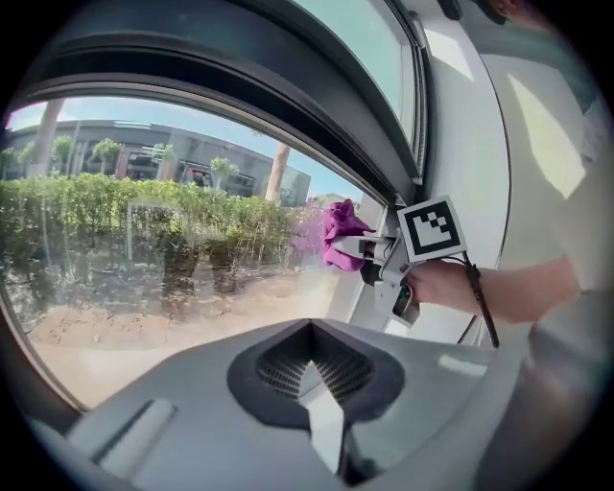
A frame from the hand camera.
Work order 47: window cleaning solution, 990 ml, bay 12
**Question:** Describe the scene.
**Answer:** A person's hand holds a gripper device that presses a magenta cloth against a large window, seemingly wiping it. Outside the glass are a green hedge, bare ground, tree trunks and a building. The gripper that carries the camera fills the bottom of the view.

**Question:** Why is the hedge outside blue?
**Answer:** It isn't blue; the hedge is green.

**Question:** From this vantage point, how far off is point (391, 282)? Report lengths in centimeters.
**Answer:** 16.7 centimetres

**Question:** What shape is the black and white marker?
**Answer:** Square

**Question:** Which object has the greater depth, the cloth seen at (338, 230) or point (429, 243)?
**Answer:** the cloth seen at (338, 230)

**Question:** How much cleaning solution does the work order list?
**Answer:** The work order lists 990 ml of cleaning solution.

